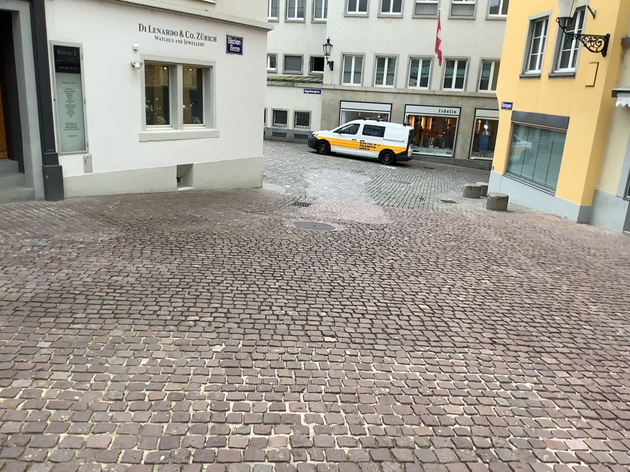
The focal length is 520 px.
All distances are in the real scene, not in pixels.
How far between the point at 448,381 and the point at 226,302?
6.58 ft

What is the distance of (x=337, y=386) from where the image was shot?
3.17 metres

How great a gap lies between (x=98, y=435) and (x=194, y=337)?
1.27m

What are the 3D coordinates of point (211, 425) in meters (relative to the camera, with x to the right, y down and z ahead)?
(-0.50, 0.96, 2.65)

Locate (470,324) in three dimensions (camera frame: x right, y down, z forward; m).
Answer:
(1.39, 0.77, 4.55)

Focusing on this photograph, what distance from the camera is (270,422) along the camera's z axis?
2.71 m

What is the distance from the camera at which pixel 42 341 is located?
11.3 feet

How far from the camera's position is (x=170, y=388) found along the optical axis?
9.78ft

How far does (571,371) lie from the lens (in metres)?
3.73

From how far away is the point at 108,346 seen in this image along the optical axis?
3.44 meters

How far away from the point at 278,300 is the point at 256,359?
4.14ft

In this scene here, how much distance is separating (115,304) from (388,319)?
2260 mm

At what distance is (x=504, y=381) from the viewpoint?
3441 millimetres

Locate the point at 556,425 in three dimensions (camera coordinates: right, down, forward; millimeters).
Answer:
(1387, 1065, 2941)

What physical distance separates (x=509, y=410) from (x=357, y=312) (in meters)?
1.73

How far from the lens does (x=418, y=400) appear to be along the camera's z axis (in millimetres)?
3070

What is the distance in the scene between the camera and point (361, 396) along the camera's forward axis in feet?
10.1
